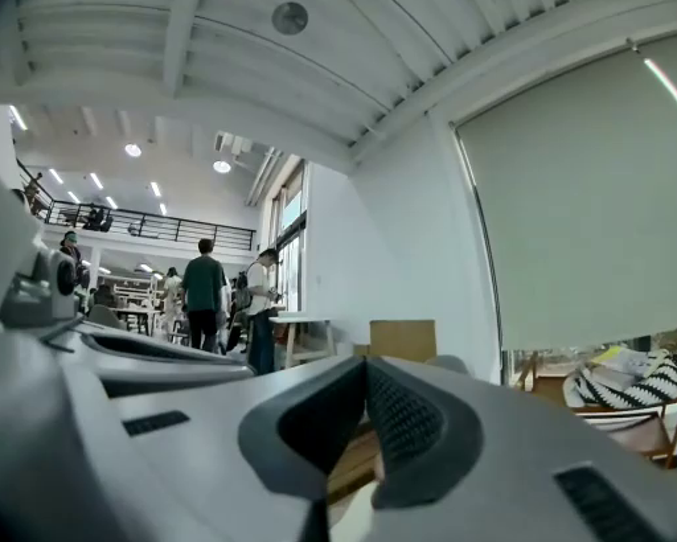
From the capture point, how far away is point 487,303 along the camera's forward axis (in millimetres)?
967

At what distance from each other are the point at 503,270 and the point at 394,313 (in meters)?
0.850

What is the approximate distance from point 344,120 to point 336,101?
0.257 metres

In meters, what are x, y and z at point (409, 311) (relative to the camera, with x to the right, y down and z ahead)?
(0.517, 0.304, 1.407)

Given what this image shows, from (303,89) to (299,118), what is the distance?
0.342 metres

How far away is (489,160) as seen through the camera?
1.067m

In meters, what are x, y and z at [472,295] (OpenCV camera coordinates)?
(0.782, 0.153, 1.018)

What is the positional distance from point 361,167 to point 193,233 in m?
6.824

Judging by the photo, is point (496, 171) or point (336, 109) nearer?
point (496, 171)

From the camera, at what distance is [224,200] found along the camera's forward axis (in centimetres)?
650.7

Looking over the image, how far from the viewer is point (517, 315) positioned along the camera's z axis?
926 millimetres

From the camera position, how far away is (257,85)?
128.2cm

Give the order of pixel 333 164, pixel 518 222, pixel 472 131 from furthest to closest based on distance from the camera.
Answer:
pixel 333 164 → pixel 472 131 → pixel 518 222

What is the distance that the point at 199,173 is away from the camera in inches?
233.42

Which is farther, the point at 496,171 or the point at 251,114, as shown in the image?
the point at 251,114

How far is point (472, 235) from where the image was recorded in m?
1.035

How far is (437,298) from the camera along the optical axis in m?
1.225

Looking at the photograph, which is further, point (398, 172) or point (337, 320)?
point (337, 320)

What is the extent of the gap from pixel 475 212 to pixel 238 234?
745.5 cm

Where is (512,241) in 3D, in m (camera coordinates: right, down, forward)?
(1.082, -0.178, 0.972)

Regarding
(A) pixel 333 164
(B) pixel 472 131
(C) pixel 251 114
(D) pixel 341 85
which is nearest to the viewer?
(B) pixel 472 131

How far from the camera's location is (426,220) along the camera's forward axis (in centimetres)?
133.6

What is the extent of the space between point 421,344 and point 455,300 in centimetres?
39.2
